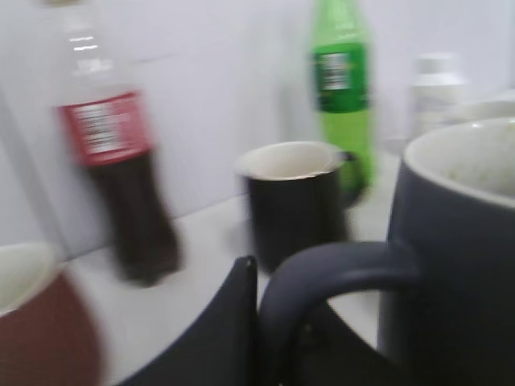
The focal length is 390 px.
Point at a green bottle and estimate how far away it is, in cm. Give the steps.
Position in the image: (340, 58)
Opposite edges: (318, 93), (368, 91)
Span in the image = √((368 − 318)² + (93 − 91)²) = 50 px
Real span ≈ 4.9 cm
Distance = focal length × real span / span in the image = 390 × 4.9 / 50 = 38.2 cm
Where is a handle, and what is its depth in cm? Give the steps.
Position in the image: (358, 182)
Opposite edges: (353, 153), (354, 202)
Span in the image = √((354 − 353)² + (202 − 153)²) = 49 px
Real span ≈ 4.7 cm
Distance = focal length × real span / span in the image = 390 × 4.7 / 49 = 37.4 cm
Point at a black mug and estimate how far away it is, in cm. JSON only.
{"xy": [298, 201], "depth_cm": 28.8}
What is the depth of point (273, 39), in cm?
45.3
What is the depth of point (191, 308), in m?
0.302
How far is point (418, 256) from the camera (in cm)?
7.9
